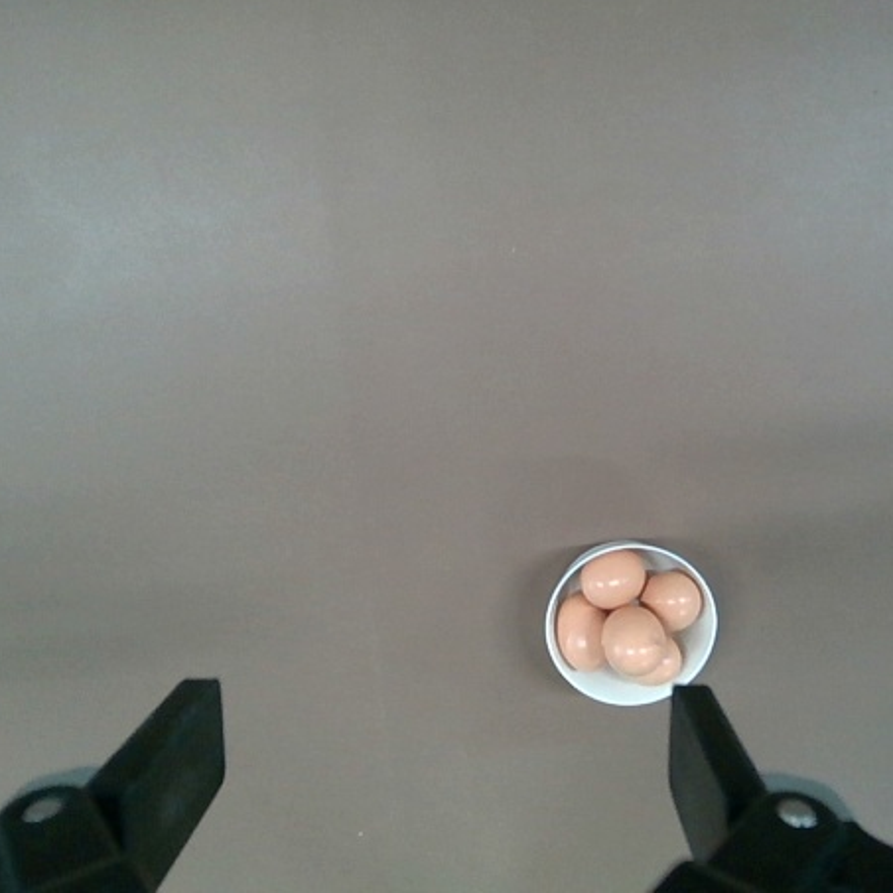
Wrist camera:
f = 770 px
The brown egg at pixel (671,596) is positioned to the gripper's right.
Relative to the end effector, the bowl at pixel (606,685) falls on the right.
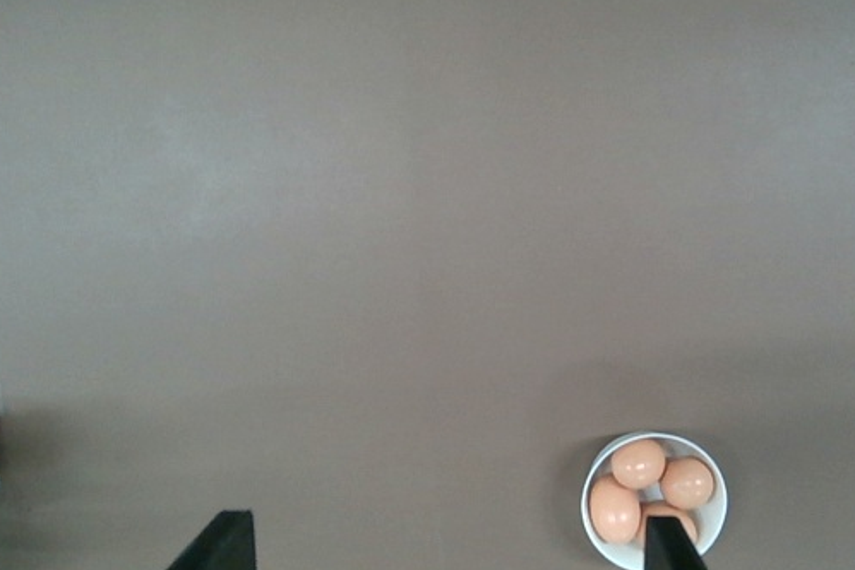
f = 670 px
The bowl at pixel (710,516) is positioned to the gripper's right.
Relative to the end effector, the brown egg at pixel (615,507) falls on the right.
